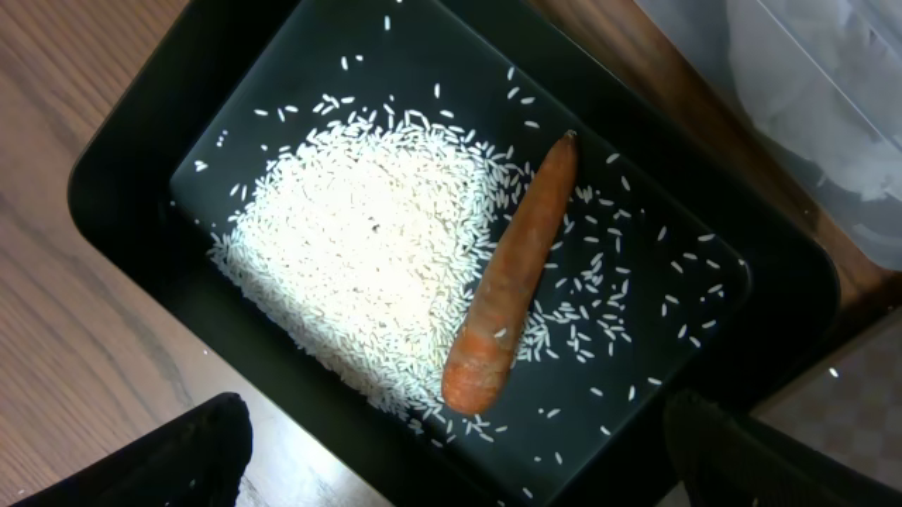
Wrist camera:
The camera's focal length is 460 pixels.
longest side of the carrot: 12.3 cm
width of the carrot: 2.2 cm
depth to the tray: 19.6 cm
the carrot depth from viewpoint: 19.4 cm
